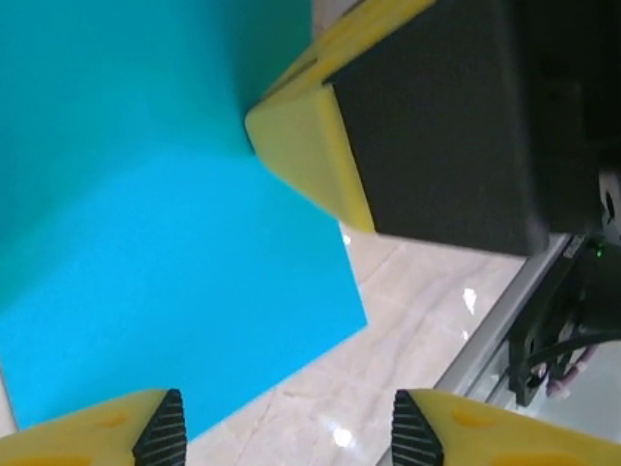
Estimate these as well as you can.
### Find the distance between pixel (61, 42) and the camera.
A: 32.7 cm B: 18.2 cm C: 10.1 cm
C

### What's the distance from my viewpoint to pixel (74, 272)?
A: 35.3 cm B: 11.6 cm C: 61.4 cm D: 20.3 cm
B

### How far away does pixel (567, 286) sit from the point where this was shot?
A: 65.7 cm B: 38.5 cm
B

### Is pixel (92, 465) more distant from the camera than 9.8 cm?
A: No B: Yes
A

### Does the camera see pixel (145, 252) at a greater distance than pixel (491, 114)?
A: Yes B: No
A

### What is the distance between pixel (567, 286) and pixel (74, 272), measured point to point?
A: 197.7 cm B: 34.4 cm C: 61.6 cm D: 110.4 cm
B

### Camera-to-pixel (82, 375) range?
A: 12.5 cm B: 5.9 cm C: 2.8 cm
A

